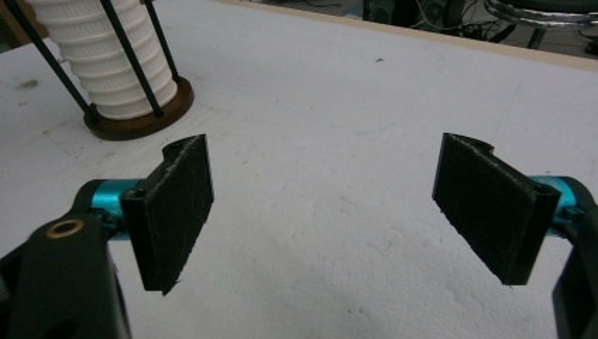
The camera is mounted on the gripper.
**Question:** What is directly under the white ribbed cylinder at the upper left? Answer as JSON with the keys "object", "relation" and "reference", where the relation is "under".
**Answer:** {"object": "round brown base", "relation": "under", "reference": "white ribbed cylinder"}

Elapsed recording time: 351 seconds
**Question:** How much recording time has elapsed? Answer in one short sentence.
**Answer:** The elapsed recording time is 351 seconds.

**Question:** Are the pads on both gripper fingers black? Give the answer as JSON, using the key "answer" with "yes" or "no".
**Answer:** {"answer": "yes"}

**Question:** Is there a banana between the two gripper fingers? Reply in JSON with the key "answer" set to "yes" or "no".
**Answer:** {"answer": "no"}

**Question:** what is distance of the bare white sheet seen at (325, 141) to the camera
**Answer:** 0.253 m

